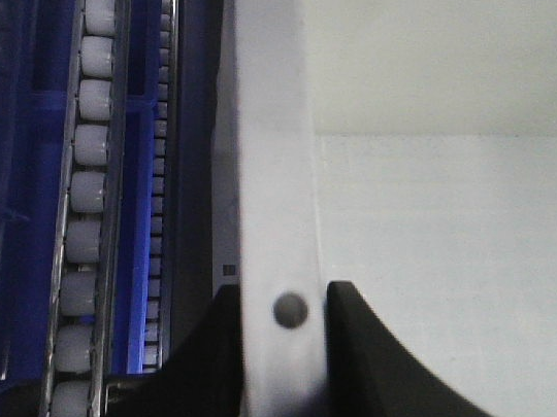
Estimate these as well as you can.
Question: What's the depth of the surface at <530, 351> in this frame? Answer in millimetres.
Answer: 331 millimetres from the camera.

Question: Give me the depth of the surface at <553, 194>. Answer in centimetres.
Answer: The camera is 33.9 centimetres from the surface at <553, 194>.

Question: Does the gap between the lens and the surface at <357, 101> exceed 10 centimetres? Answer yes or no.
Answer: Yes.

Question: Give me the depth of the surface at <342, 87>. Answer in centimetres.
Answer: The depth is 25.6 centimetres.

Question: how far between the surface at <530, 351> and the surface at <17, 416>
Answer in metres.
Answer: approx 0.336 metres

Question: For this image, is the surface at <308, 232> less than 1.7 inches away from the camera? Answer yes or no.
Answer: No.

